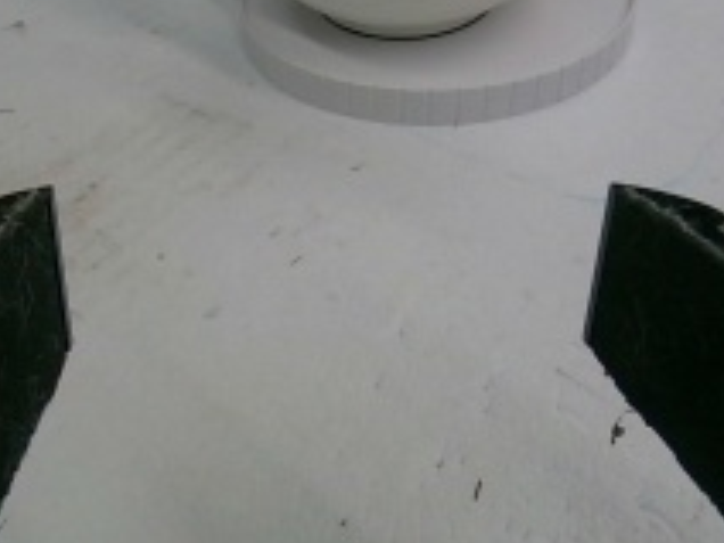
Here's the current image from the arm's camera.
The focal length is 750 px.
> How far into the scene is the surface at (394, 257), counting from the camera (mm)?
around 231 mm
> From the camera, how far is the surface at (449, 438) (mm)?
around 187 mm
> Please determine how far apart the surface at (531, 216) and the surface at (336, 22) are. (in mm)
around 117 mm
